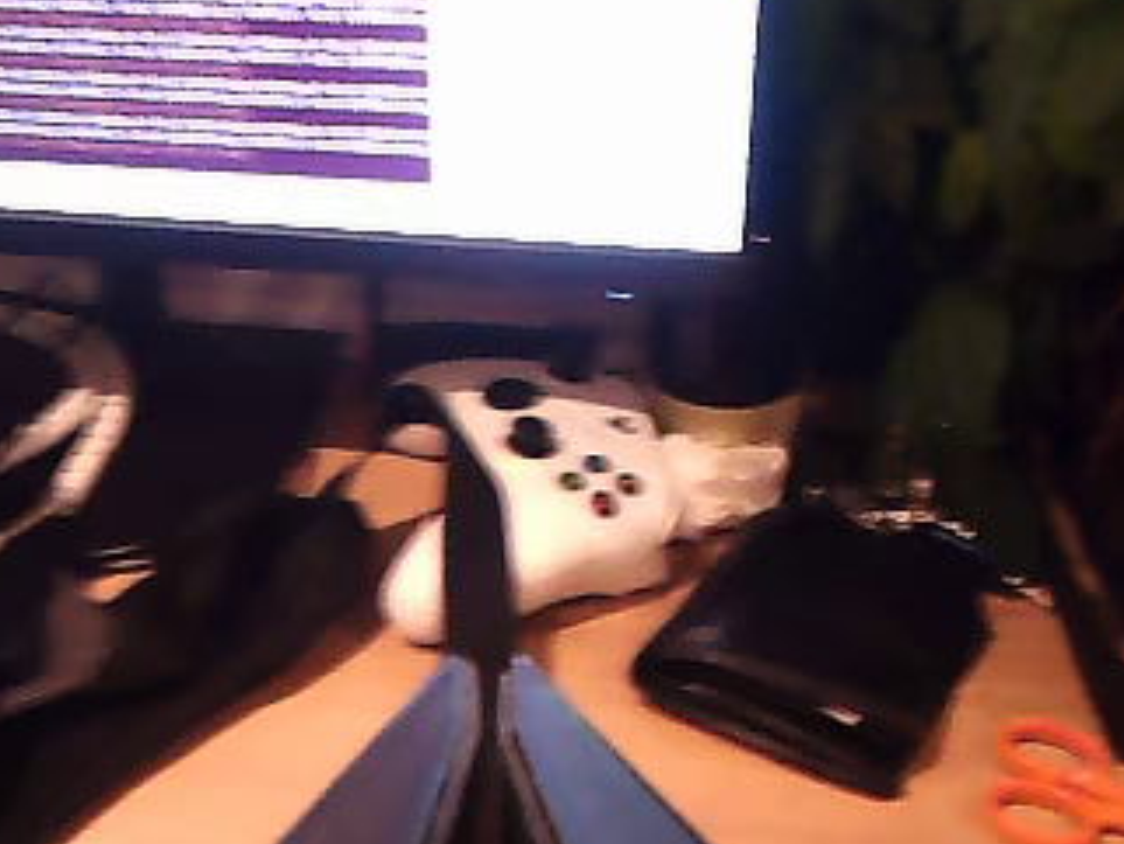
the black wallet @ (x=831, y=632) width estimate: 8.6 cm.
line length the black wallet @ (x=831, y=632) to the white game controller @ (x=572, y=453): 11.4 cm.
